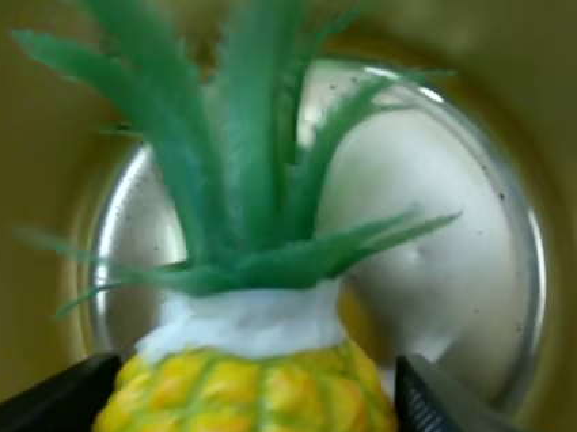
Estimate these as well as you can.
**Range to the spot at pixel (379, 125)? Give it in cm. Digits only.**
13.9

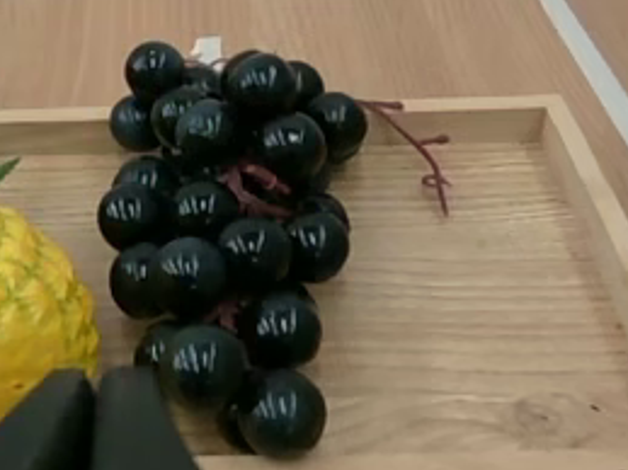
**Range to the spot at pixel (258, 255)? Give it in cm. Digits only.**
24.9

